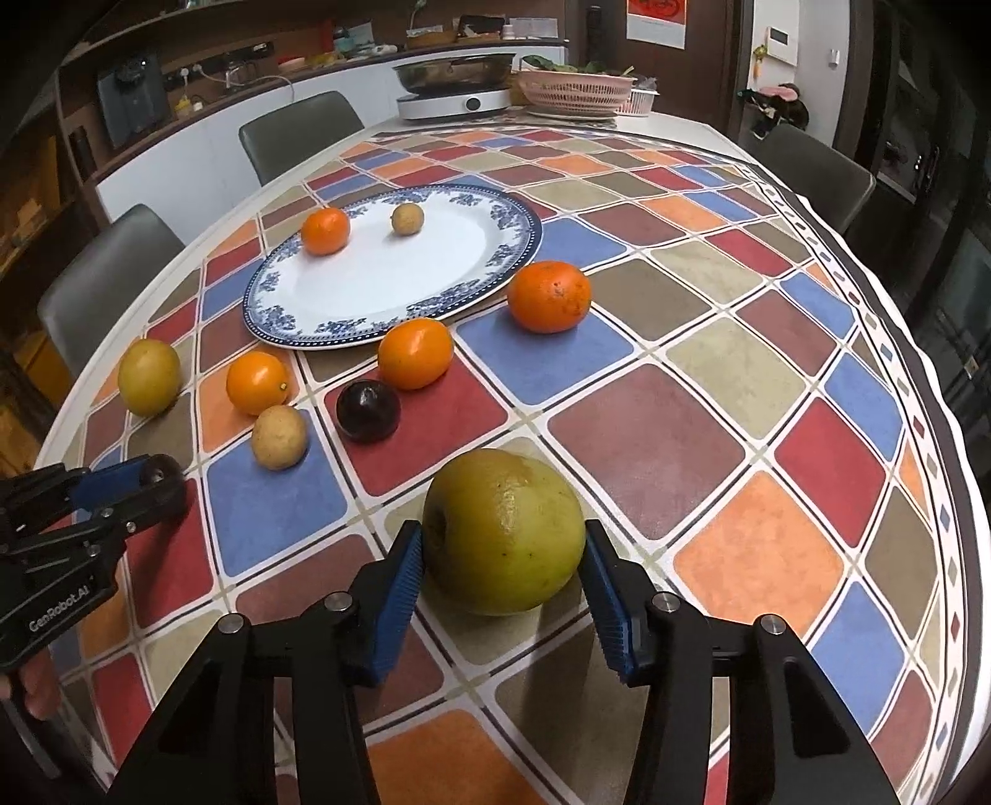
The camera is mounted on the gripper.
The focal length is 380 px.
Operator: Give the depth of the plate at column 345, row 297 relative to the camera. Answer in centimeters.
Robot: 21.7
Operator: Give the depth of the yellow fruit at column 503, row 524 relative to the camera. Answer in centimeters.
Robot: 8.8
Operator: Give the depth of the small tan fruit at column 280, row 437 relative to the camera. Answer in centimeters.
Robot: 13.9
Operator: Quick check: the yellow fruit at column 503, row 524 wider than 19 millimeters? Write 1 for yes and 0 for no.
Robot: 1
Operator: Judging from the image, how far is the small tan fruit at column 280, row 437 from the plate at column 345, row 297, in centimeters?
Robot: 11.6
